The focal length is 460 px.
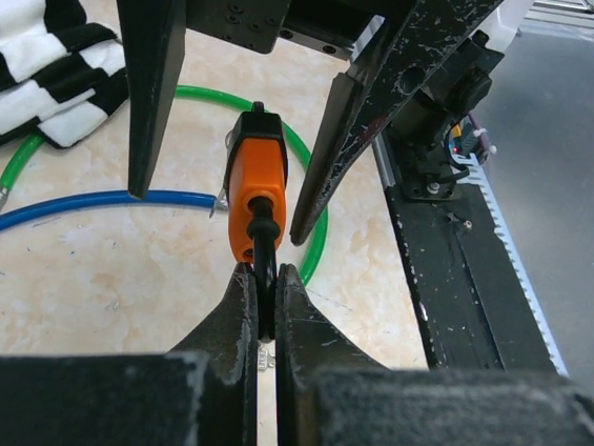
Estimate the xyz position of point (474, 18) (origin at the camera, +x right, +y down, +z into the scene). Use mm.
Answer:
(50, -58, 130)

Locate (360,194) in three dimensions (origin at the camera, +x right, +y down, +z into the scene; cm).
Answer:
(6.6, -3.1, 49.0)

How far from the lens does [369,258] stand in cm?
44.9

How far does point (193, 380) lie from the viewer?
3.2 cm

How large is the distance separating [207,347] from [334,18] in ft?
0.489

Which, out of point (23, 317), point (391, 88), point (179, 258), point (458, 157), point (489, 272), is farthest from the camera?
point (458, 157)

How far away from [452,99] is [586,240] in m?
0.239

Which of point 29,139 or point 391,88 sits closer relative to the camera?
point 391,88

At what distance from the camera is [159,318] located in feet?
1.195

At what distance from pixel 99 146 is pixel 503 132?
1.618 feet

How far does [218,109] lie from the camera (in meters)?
0.505

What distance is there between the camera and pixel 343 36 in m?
0.188

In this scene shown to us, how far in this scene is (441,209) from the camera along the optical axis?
0.500 meters

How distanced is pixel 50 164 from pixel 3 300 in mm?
138

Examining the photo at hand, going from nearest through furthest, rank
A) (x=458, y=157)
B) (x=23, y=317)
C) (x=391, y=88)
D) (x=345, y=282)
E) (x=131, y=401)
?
1. (x=131, y=401)
2. (x=391, y=88)
3. (x=23, y=317)
4. (x=345, y=282)
5. (x=458, y=157)

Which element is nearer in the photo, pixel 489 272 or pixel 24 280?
pixel 24 280

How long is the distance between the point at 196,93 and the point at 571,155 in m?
0.487

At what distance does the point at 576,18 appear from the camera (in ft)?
2.758

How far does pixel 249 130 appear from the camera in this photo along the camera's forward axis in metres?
0.168

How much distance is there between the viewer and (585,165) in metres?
0.607

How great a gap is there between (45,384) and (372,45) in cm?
14.7

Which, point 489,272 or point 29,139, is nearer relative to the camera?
point 29,139

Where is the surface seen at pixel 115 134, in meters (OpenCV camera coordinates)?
(-0.187, -0.091, 0.452)
